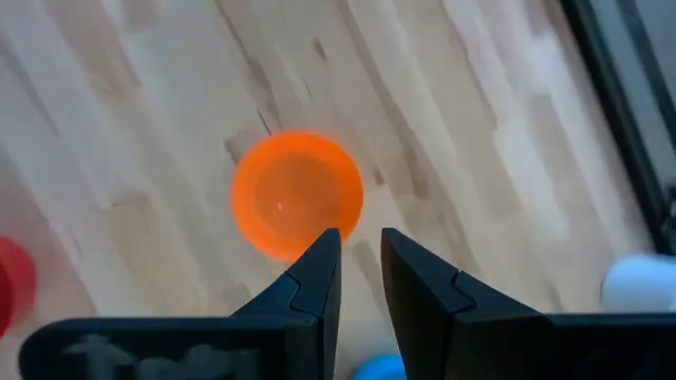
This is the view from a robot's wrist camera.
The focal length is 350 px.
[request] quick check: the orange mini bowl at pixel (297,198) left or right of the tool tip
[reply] left
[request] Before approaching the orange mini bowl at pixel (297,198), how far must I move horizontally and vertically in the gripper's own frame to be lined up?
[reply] left by 5.1 cm, then down by 7.6 cm
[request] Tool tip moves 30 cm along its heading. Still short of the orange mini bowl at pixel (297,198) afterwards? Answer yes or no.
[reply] no
